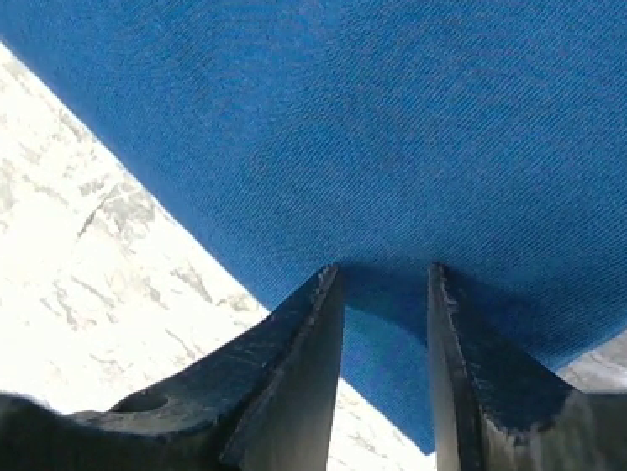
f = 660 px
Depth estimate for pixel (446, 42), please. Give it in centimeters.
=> 11.7 centimeters
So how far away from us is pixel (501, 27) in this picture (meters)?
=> 0.111 meters
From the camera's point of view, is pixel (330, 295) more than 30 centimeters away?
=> No
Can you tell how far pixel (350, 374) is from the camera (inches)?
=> 6.4 inches
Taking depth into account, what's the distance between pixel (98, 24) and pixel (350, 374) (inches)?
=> 4.0 inches
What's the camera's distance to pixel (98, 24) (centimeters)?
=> 15.9 centimeters
